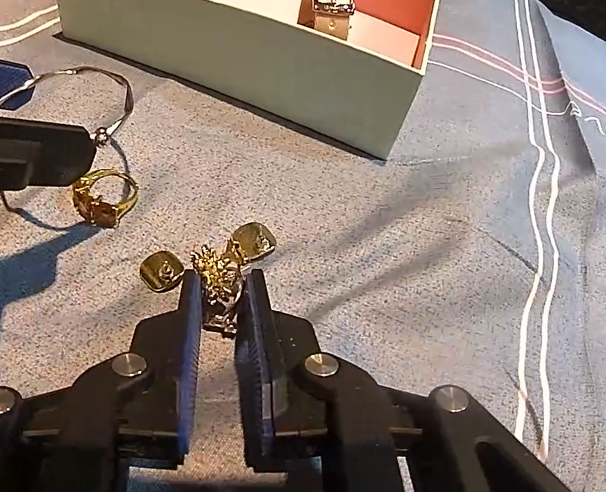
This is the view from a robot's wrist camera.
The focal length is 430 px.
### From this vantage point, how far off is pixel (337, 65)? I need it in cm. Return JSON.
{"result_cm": 16.3}

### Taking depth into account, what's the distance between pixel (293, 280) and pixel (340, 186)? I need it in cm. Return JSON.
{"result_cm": 5.1}

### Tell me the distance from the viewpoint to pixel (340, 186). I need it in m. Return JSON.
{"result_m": 0.174}

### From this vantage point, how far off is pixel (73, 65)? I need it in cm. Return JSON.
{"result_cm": 18.3}

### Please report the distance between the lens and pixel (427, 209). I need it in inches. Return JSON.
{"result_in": 6.6}

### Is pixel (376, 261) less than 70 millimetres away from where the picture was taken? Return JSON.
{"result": false}

